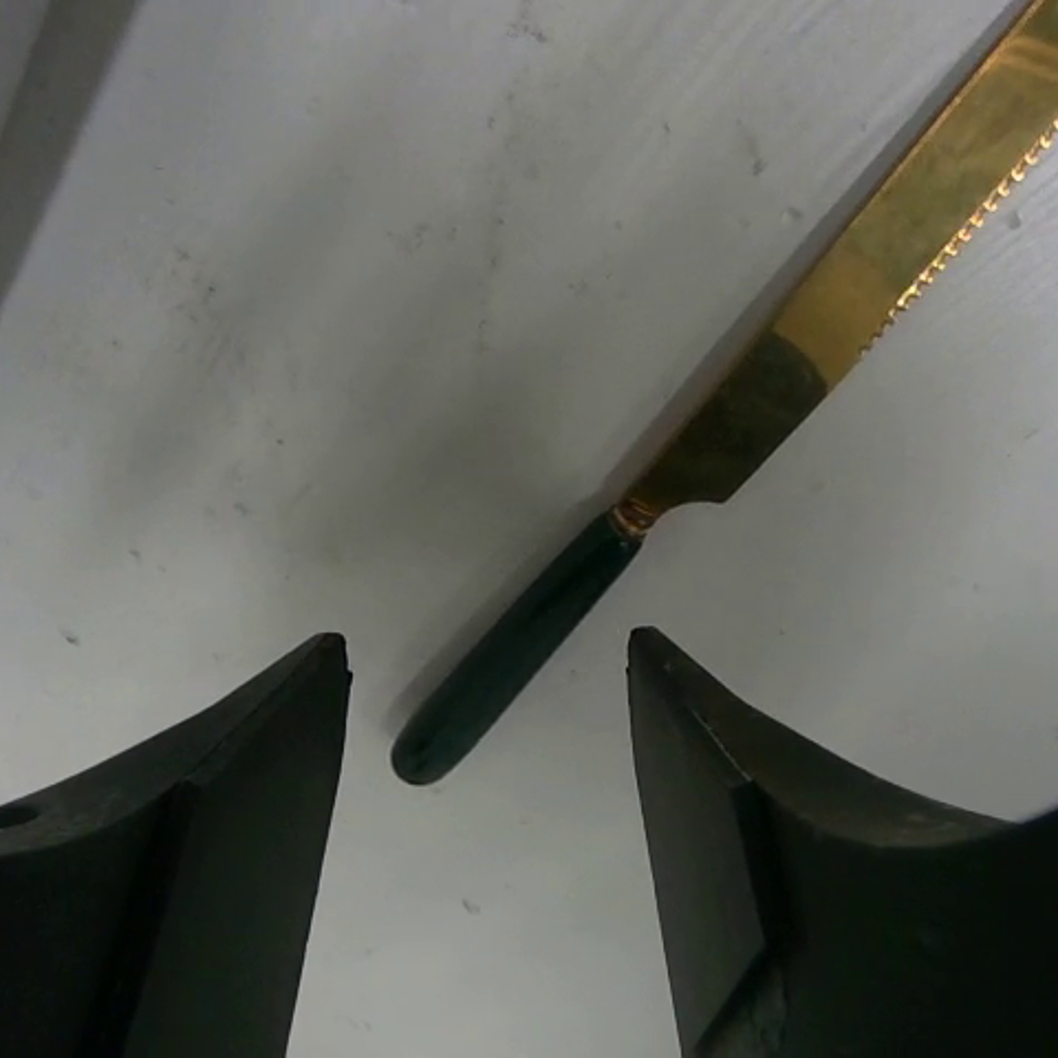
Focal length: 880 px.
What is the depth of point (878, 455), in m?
0.14
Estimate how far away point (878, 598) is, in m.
0.16
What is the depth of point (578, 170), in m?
0.12
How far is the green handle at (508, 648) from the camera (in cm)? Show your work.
Real size ~ 1.2 cm
Opposite edges: (490, 631), (534, 671)
Size in pixels = sqrt((534 - 490)**2 + (671 - 631)**2) = 59 px
Distance = focal length * real size / size in pixels = 880 * 1.2 / 59 = 17.9 cm
